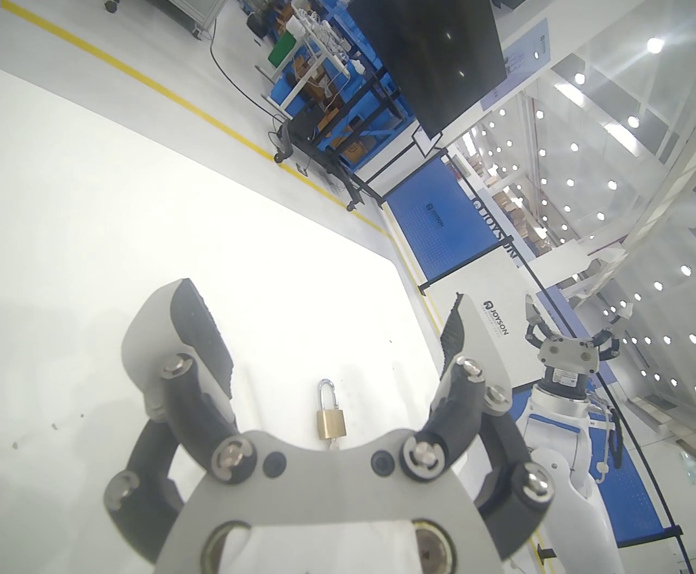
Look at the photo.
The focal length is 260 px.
1. What's the z-distance of the surface at [511, 270] from the camera in m? Number only.
2.79
2. What's the z-distance of the surface at [66, 380] from the camera in m? Number only.
0.18
3. Nearer to camera: the surface at [372, 155], or the surface at [460, 101]?
surface at [460, 101]
4. Which of the surface at [94, 313] and the surface at [513, 378] is the camera farther from?
surface at [513, 378]
5. Between the surface at [513, 378] and the surface at [511, 270], how far is it in m? Number only.
1.15
